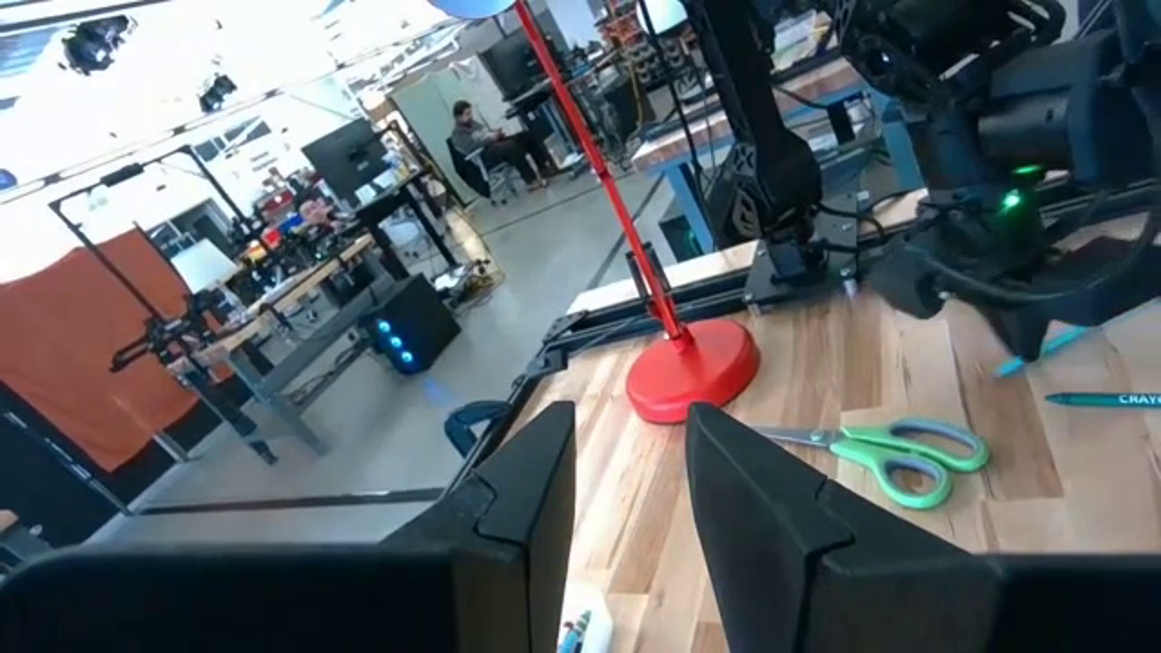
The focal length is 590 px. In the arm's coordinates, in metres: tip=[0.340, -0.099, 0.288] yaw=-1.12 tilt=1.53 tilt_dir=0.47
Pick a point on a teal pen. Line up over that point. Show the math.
Teal pen: pixel (1107, 399)
Spot straight below the gripper: below the image
Gap right in the image ≈ 0.250 m
Gap up in the image ≈ 0.250 m
Image right, in the arm's axes = (cos(yaw), sin(yaw)) = (cos(-1.12), sin(-1.12)) = (0.436, -0.900)
Image up, in the arm's axes = (-sin(yaw), cos(yaw)) = (0.900, 0.436)
Move = gap right · image right + gap up · image up = 0.250 · (0.436, -0.900) + 0.250 · (0.900, 0.436) = (0.334, -0.116) m
Goal = tip + move = (0.340, -0.099) + (0.334, -0.116) = (0.674, -0.215) m
Length of the move = √(0.334² + (-0.116)²) = 0.354 m
Lined up before moving (within 0.02 m)? 0.354 ≥ 0.02, so no
